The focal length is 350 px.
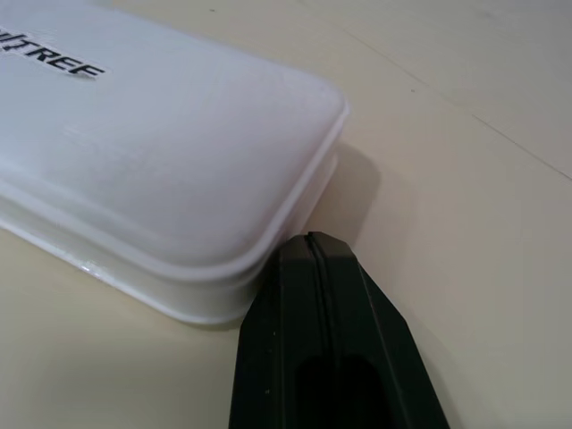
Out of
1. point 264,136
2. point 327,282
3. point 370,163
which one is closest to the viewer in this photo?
point 327,282

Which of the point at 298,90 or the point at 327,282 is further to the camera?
the point at 298,90

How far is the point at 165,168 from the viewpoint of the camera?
0.080 meters

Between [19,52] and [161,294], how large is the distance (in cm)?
8.9

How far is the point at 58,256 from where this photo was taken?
9.5 centimetres

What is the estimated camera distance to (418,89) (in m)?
0.186

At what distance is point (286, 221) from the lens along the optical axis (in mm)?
81

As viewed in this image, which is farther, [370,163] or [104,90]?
[370,163]

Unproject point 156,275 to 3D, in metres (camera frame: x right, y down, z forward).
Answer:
(-0.025, 0.012, 0.070)

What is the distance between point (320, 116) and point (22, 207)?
0.077 metres

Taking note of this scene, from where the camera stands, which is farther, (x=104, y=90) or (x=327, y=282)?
(x=104, y=90)

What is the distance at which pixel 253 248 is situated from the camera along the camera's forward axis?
74 mm

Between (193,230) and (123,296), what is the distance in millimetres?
37

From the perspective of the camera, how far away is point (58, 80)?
98mm

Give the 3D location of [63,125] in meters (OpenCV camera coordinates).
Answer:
(-0.054, -0.022, 0.086)

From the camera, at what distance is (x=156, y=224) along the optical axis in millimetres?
71

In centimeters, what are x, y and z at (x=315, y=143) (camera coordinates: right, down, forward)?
(0.9, -1.9, 9.3)

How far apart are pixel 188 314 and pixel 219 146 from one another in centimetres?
4.2

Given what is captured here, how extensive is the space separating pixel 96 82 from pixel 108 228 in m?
0.052

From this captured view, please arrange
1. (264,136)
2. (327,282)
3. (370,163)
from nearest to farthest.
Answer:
(327,282) < (264,136) < (370,163)

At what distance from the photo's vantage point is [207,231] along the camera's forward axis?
2.78 inches

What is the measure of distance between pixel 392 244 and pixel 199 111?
0.070m

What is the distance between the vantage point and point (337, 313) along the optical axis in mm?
62
